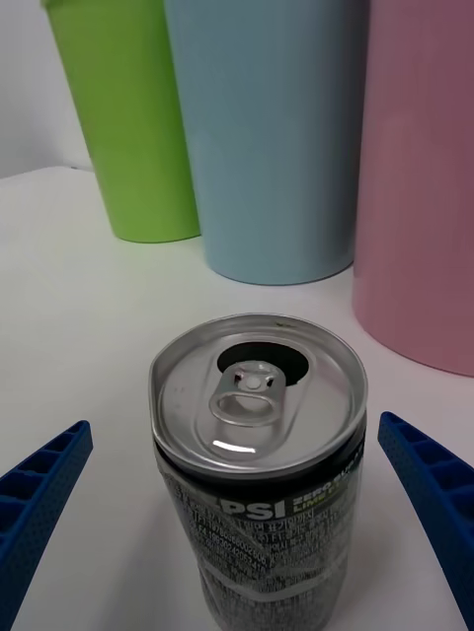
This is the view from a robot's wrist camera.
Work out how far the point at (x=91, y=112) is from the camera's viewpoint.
Its depth is about 36.8 cm.
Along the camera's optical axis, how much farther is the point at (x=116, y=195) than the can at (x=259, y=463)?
Around 34.0 cm, I think.
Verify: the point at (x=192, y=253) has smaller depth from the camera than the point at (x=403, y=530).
No.
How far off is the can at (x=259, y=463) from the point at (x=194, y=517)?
Just about 2.8 cm.
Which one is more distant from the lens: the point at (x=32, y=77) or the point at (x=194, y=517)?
The more distant is the point at (x=32, y=77).
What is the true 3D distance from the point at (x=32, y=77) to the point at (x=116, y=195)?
Close to 55.3 cm.
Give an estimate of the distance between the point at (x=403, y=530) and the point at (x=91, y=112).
I'd say 40.9 cm.
